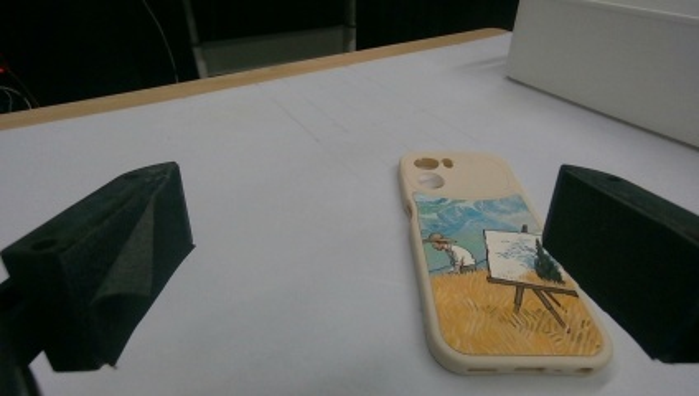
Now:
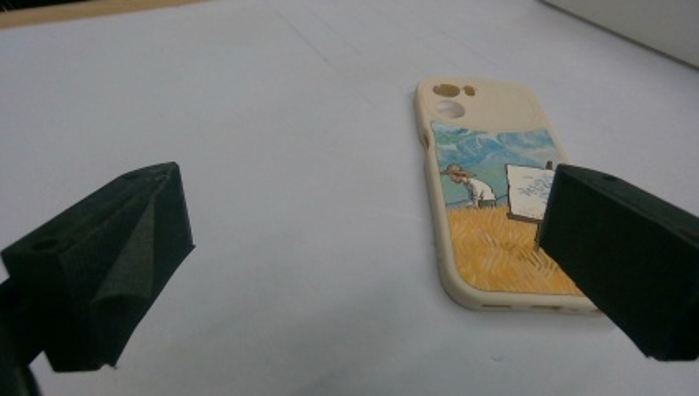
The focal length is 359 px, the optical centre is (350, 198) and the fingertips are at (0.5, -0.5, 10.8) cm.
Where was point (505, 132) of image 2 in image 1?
[482, 200]
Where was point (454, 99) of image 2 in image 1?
[434, 171]
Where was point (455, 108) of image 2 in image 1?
[435, 179]
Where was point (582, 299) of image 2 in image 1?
[565, 359]
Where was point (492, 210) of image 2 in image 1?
[472, 274]
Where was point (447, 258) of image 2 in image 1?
[432, 323]
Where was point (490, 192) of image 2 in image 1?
[470, 257]
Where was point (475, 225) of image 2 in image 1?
[457, 290]
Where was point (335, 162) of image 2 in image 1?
[324, 234]
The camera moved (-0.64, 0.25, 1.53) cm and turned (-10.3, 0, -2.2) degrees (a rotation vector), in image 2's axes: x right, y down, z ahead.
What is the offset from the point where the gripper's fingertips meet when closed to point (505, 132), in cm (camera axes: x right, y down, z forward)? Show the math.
In image 1: (482, 200)
Lens distortion: small
Corrected for the turn = (482, 200) rotated by (10.3, 0, 2.2) degrees = (485, 140)
Shift in x = 485 − 505 = -20 px
Pixels from centre = 485 − 350 = 135 px
Depth = (focal length × move right − pixels from centre × move ahead) ÷ shift = (359 × (-0.64) − 135 × 1.53) ÷ (-20) = (-229.76 − 206.55) ÷ (-20) = -436.31 ÷ (-20) = 21.8 cm
Right of the camera = (x − centre x) × depth ÷ focal length = (505 − 350) × 21.8 ÷ 359 = 9.4 cm
Down from the camera = (y − centre y) × depth ÷ focal length = (132 − 198) × 21.8 ÷ 359 = -4.0 cm
Offset = (right, down, depth) − fingertips = (9.4, -4.0, 21.8) − (0.5, -0.5, 10.8) = (8.9, -3.5, 11.0) cm
Between the fingers? no
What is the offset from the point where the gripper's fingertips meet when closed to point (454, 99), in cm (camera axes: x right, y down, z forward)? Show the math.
In image 1: (434, 171)
Lens distortion: small
Corrected for the turn = (434, 171) rotated by (10.3, 0, 2.2) degrees = (439, 108)
Shift in x = 439 − 454 = -15 px
Pixels from centre = 439 − 350 = 89 px
Depth = (focal length × move right − pixels from centre × move ahead) ÷ shift = (359 × (-0.64) − 89 × 1.53) ÷ (-15) = (-229.76 − 136.17) ÷ (-15) = -365.93 ÷ (-15) = 24.4 cm
Right of the camera = (x − centre x) × depth ÷ focal length = (454 − 350) × 24.4 ÷ 359 = 7.1 cm
Down from the camera = (y − centre y) × depth ÷ focal length = (99 − 198) × 24.4 ÷ 359 = -6.7 cm
Offset = (right, down, depth) − fingertips = (7.1, -6.7, 24.4) − (0.5, -0.5, 10.8) = (6.6, -6.2, 13.6) cm
Between the fingers? no
